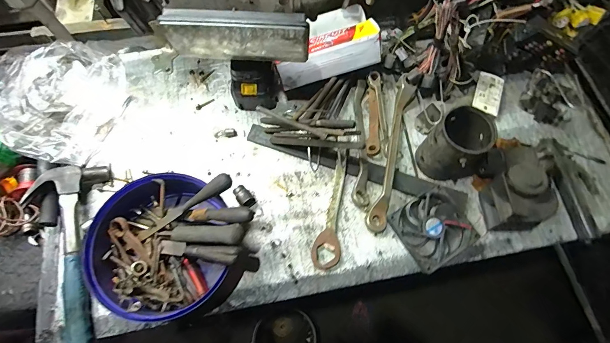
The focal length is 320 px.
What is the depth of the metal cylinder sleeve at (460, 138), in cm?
57.6
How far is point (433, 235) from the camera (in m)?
0.560
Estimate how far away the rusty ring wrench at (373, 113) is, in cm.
64.7
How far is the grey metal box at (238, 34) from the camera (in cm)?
50.5
